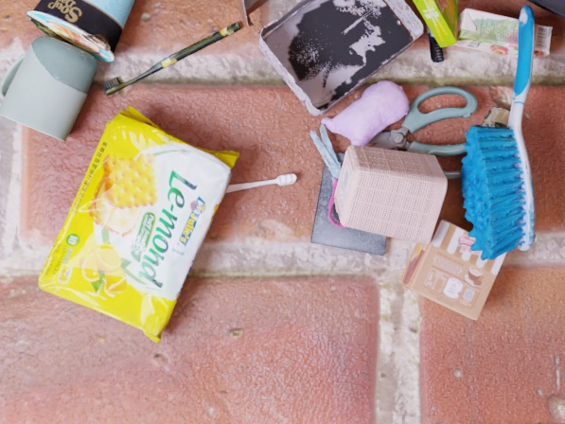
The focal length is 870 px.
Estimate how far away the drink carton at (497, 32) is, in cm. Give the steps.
Edges: (459, 26), (550, 44)
Physical span across the view: about 12.2 cm
Span in the image = sqrt((550 - 459)^2 + (44 - 26)^2) = 93 px
Depth = focal length * physical span / span in the image = 870 * 12.2 / 93 = 114.1 cm
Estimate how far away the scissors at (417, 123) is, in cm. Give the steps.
Edges: (371, 144), (464, 144)
Physical span across the view: about 12.0 cm
Span in the image = 464 - 371 = 93 px
Depth = focal length * physical span / span in the image = 870 * 12.0 / 93 = 112.3 cm
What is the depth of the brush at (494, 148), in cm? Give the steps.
Edges: (525, 6), (523, 250)
Physical span across the view: about 30.0 cm
Span in the image = sqrt((525 - 523)^2 + (250 - 6)^2) = 244 px
Depth = focal length * physical span / span in the image = 870 * 30.0 / 244 = 107.0 cm
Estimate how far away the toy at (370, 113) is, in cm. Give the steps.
Edges: (332, 133), (399, 85)
Physical span across the view: about 10.5 cm
Span in the image = sqrt((399 - 332)^2 + (133 - 85)^2) = 82 px
Depth = focal length * physical span / span in the image = 870 * 10.5 / 82 = 111.4 cm
